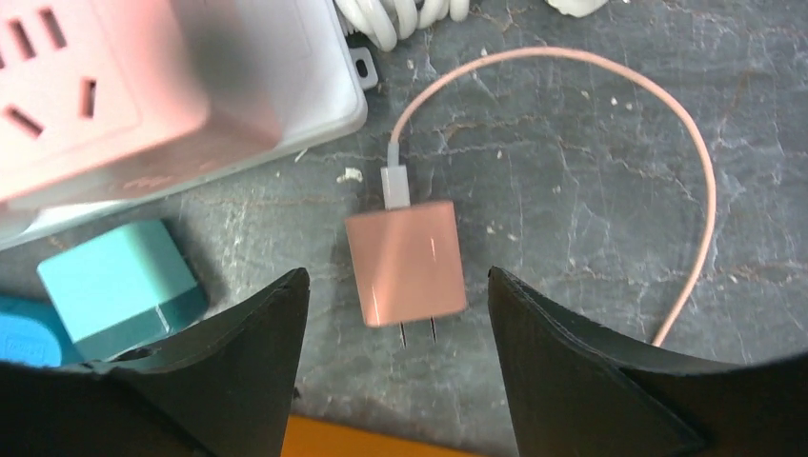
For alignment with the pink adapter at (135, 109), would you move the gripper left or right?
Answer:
Left, judging by the image.
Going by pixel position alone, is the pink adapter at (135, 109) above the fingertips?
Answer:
Yes.
